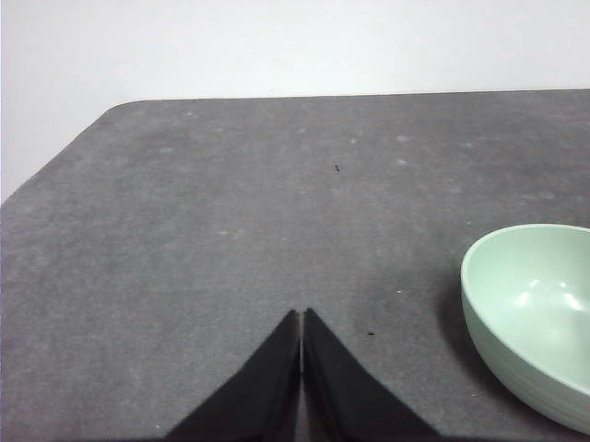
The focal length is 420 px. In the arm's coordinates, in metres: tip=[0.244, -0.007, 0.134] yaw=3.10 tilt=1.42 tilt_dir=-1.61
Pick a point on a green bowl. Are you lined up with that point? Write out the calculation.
Green bowl: pixel (539, 318)
Going straight down, the gripper lands: below the picture
Offset right in the picture ≈ 0.150 m
Offset up in the picture ≈ 0.116 m
Picture right, in the arm's axes = (cos(yaw), sin(yaw)) = (cos(3.10), sin(3.10)) = (-0.999, 0.042)
Picture up, in the arm's axes = (-sin(yaw), cos(yaw)) = (-0.042, -0.999)
Move = offset right · picture right + offset up · picture up = 0.150 · (-0.999, 0.042) + 0.116 · (-0.042, -0.999) = (-0.155, -0.110) m
Target = tip + move = (0.244, -0.007) + (-0.155, -0.110) = (0.089, -0.117) m
Length of the move = √((-0.155)² + (-0.110)²) = 0.190 m
Lined up (within 0.02 m)? 0.190 ≥ 0.02, so no
